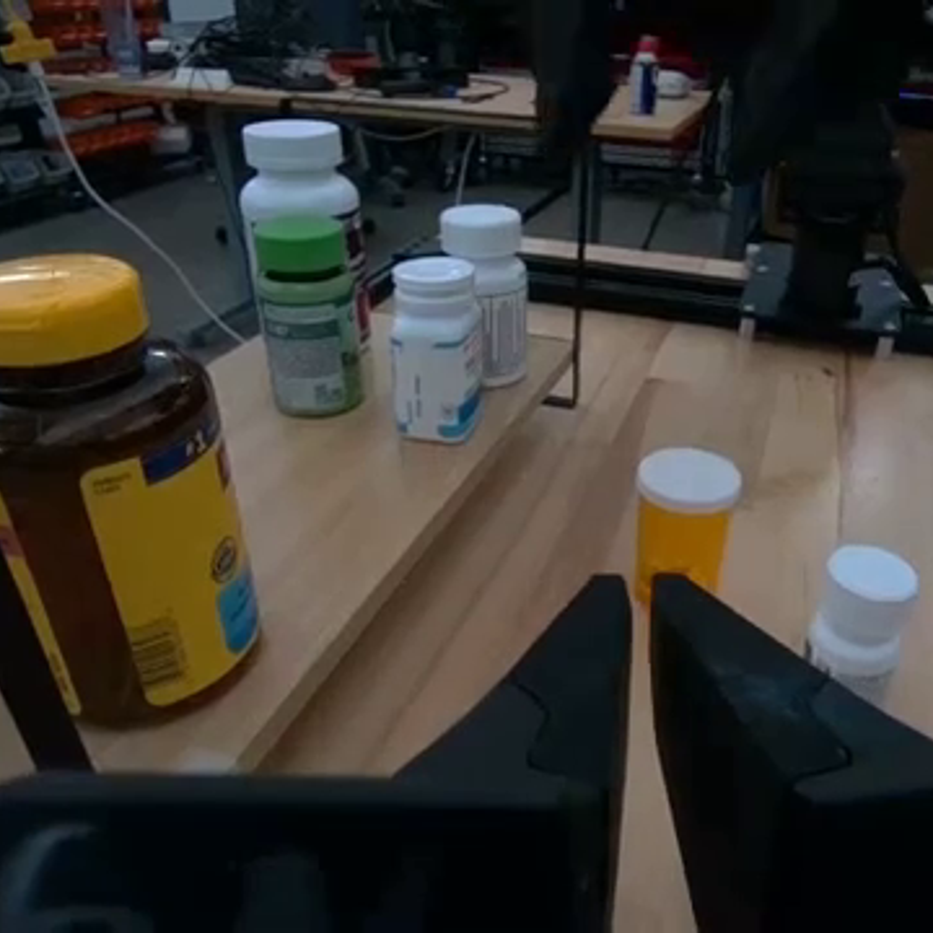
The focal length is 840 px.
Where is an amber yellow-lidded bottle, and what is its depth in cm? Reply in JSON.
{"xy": [81, 418], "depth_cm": 21.9}
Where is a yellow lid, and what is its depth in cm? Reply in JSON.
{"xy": [45, 309], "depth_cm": 20.8}
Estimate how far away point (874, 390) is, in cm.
61.0
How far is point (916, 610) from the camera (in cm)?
39.9
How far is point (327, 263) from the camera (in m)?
0.413
